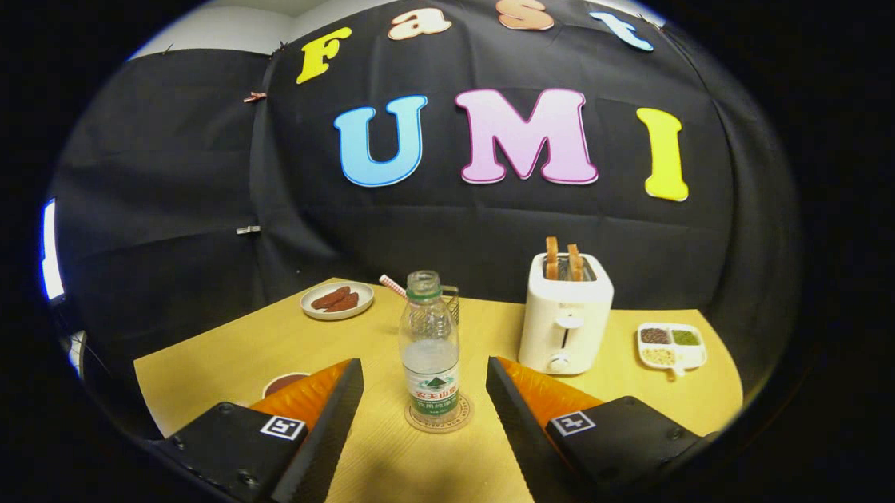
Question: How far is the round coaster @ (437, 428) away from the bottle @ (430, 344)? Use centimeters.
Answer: about 13.5 centimeters

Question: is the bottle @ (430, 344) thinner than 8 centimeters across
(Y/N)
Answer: Y

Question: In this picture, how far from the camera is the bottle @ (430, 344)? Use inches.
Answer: about 7.5 inches

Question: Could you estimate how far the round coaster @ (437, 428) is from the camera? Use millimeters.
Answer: about 220 millimeters

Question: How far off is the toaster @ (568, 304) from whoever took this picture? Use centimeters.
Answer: about 26.3 centimeters

